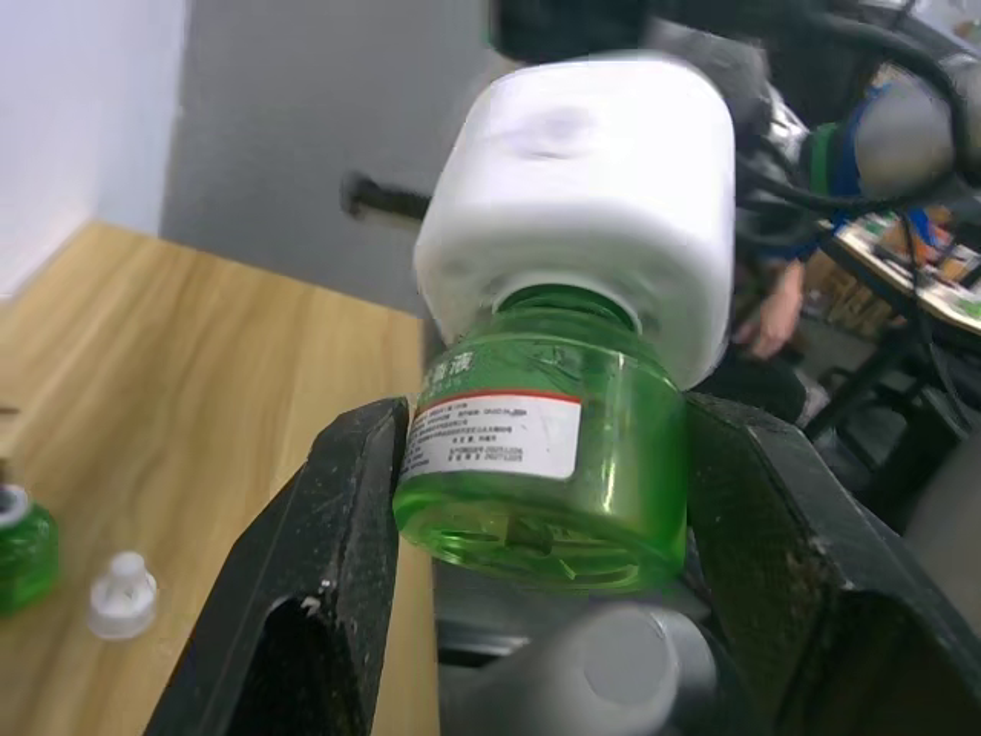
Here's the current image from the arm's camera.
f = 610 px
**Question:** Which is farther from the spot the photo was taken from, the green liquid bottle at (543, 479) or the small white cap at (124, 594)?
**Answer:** the small white cap

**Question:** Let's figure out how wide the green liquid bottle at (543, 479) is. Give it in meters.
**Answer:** 0.039 m

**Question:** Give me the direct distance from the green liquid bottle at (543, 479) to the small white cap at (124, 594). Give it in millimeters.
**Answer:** 265 mm

